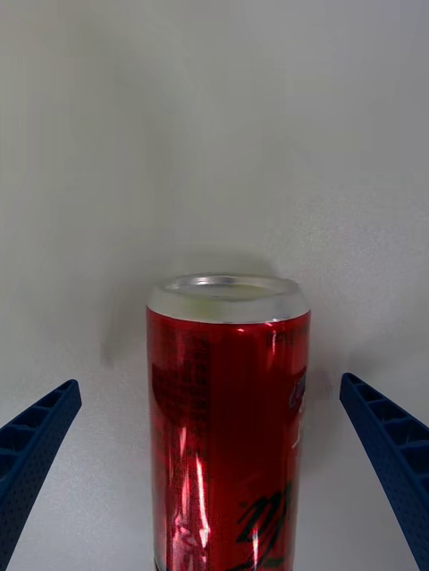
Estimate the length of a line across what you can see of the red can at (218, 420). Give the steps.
True size ≈ 4.7 cm
Edge pixels: (150, 420), (301, 420)
Size in pixels = 301 − 150 = 151 px
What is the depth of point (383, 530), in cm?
15.3
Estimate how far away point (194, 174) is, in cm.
13.2
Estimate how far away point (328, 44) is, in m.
0.120
